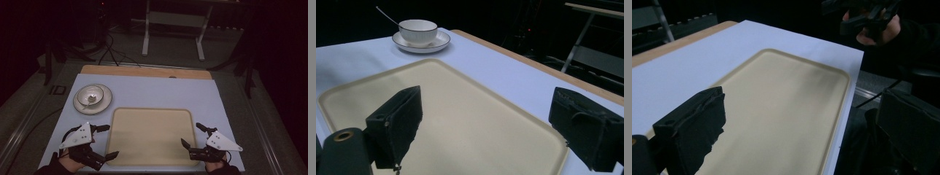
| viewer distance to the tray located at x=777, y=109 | 316 millimetres |
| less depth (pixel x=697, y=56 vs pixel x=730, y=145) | pixel x=730, y=145 |
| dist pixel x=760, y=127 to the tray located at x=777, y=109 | 53 millimetres |
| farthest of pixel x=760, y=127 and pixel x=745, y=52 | pixel x=745, y=52 |
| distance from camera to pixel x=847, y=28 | 265 millimetres |
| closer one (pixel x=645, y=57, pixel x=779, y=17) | pixel x=645, y=57 |
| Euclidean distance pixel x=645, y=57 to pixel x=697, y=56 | 158 millimetres |
